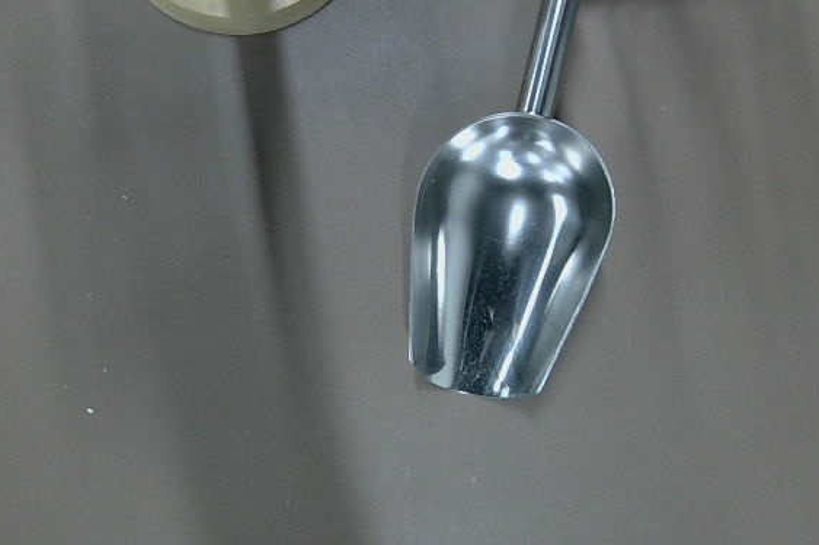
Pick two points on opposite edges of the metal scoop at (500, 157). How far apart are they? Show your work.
Real size ≈ 8.2 cm
Edge pixels: (440, 147), (608, 175)
Size in the image = √((608 − 440)² + (175 − 147)²) = 170 px
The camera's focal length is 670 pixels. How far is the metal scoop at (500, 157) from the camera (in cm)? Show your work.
Distance from the camera = focal length × real size ÷ size in the image = 670 × 8.2 ÷ 170 = 32.3 cm
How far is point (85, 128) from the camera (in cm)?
37.4
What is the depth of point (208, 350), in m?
0.368
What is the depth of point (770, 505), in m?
0.356
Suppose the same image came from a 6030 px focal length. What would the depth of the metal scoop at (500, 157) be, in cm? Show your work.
Distance from the camera = focal length × real size ÷ size in the image = 6030 × 8.2 ÷ 170 = 290.9 cm
